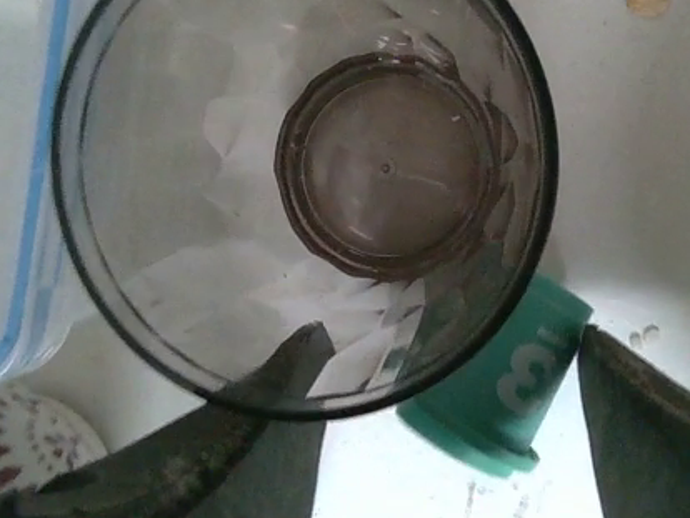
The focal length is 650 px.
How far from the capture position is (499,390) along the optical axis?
0.124 m

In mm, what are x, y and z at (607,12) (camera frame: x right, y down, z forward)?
(53, -50, 125)

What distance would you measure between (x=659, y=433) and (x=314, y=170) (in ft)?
0.294

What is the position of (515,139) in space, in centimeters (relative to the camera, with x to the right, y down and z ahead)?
(3.6, -2.5, 13.5)

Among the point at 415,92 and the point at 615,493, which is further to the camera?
the point at 415,92

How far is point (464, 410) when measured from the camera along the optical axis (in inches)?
4.85

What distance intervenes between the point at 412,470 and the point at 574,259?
69 millimetres

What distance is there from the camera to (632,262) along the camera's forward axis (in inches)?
5.48

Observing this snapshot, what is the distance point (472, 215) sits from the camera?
0.140 metres

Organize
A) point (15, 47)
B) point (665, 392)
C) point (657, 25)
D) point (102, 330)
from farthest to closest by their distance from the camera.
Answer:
point (102, 330) → point (15, 47) → point (657, 25) → point (665, 392)

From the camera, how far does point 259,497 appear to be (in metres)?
0.089

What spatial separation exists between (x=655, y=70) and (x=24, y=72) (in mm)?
134

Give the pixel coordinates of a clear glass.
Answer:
(305, 154)

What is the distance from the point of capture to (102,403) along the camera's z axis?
17.7 centimetres

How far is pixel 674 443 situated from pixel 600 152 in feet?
0.233

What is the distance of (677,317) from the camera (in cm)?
14.1

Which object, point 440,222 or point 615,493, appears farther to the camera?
point 440,222

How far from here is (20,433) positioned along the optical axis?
5.49 inches
